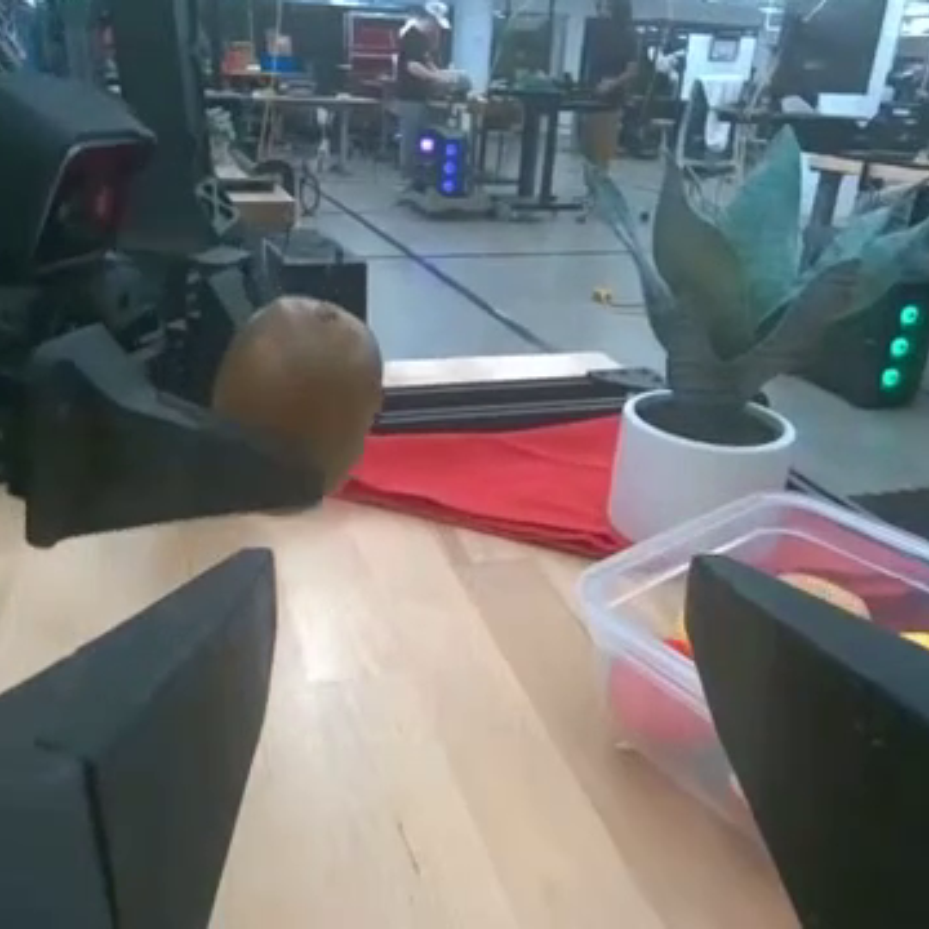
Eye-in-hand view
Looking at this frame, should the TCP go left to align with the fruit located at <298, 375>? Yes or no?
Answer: Yes.
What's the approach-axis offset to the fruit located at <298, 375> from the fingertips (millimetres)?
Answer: 131mm.
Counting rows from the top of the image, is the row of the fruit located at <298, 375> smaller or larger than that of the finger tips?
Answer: Smaller.
